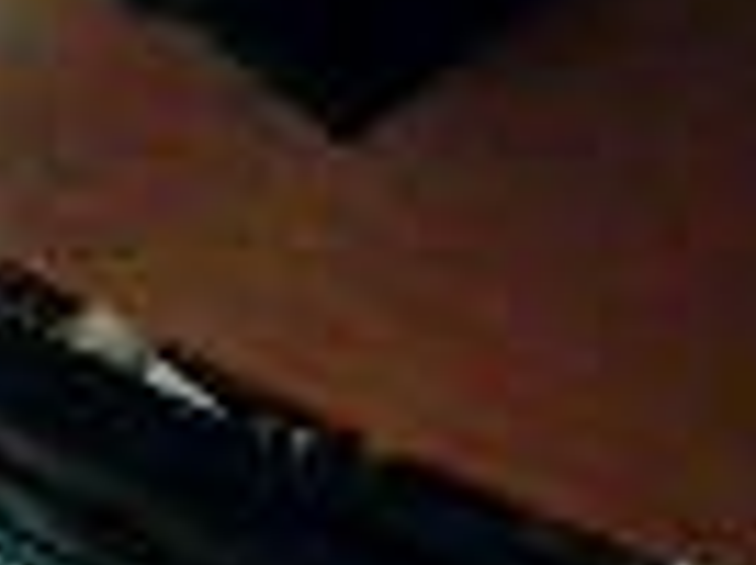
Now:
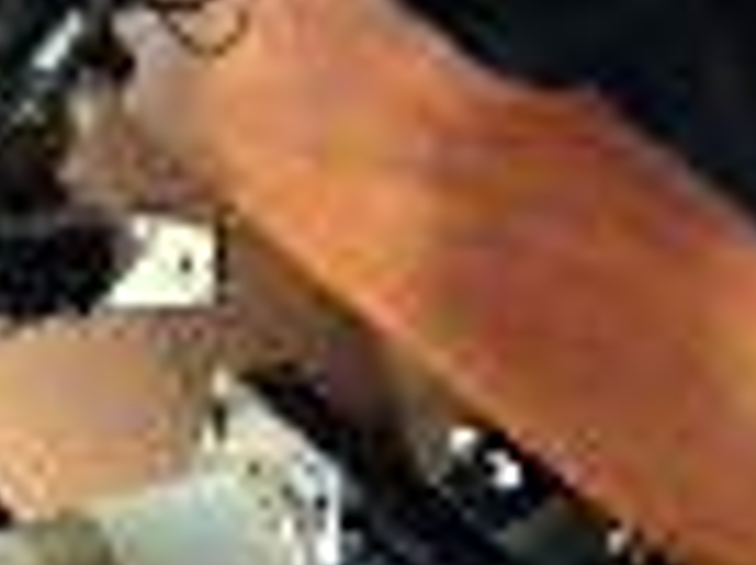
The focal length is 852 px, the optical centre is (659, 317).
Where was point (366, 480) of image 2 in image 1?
out of view
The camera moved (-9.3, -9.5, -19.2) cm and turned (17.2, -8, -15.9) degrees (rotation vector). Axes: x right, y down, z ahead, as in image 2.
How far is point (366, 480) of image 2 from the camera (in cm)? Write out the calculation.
Match in image 1: out of view, so can't triangulate
Estimated depth ≈ 47.5 cm
